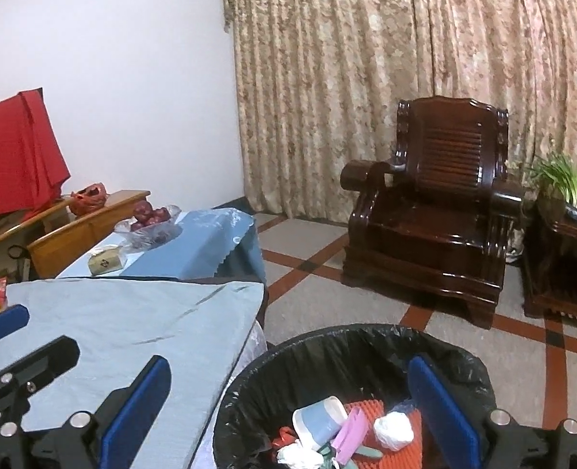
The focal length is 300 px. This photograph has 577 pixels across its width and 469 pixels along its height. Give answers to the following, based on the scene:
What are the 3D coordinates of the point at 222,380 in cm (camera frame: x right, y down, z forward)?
(-9.5, 20.6, 37.9)

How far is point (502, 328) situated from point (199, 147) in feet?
8.149

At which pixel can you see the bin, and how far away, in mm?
(241, 406), 328 mm

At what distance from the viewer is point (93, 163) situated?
1659mm

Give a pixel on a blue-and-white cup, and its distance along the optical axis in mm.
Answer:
[319,419], 363 mm

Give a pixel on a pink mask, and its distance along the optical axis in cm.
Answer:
(352, 434), 33.1 cm

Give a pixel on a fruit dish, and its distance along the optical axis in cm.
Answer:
(150, 225), 90.1 cm

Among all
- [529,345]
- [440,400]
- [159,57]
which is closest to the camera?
[440,400]

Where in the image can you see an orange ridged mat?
[400,459]

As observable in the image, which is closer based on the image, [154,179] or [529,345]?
[529,345]

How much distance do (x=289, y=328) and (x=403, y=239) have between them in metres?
0.642

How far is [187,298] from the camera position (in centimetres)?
61.7

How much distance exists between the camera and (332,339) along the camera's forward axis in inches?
17.29

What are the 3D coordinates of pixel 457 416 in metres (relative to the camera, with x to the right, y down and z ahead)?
(0.052, 0.053, 0.066)

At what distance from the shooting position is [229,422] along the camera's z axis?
29.3cm

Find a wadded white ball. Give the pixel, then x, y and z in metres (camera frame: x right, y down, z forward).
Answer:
[394, 430], at (0.143, 0.256, 0.312)

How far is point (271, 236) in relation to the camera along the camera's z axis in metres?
2.275

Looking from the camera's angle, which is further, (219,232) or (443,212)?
(443,212)

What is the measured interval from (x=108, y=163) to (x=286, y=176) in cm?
146.1

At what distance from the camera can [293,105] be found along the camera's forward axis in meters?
2.298

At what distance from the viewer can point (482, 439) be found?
0.054 meters

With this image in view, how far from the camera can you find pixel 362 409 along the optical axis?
1.210 feet

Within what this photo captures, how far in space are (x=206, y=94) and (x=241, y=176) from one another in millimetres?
890
